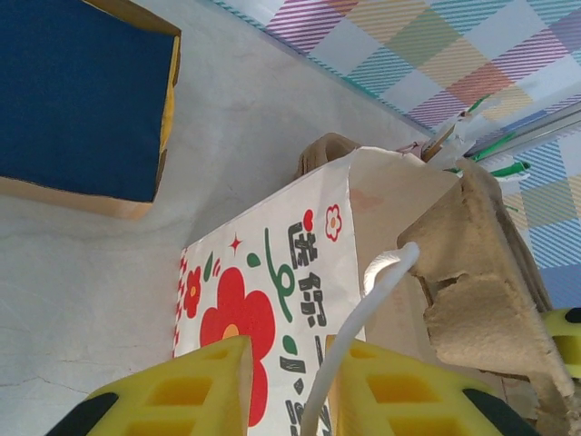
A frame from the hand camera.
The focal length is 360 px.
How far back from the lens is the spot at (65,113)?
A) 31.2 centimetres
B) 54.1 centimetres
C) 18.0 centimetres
A

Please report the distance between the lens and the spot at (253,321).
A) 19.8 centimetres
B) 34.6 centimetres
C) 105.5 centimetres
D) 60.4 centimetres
A

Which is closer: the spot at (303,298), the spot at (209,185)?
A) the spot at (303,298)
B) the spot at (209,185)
A

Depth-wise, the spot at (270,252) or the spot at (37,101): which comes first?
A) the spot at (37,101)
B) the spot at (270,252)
B

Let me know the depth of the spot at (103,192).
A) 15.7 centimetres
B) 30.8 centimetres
B

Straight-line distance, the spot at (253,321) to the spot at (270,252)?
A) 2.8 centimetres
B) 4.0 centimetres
B

